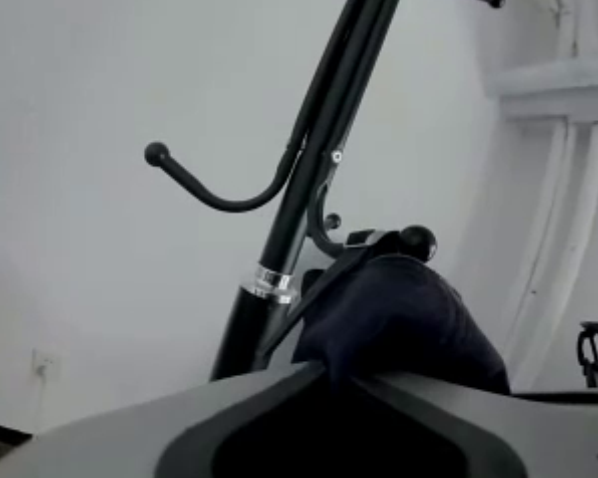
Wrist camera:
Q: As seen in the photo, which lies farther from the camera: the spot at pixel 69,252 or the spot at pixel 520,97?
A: the spot at pixel 520,97
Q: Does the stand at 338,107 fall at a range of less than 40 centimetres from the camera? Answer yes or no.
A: yes
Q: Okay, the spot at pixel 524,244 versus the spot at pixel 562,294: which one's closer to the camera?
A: the spot at pixel 562,294
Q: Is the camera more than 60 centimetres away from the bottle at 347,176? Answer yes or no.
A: This photo doesn't show any bottle.
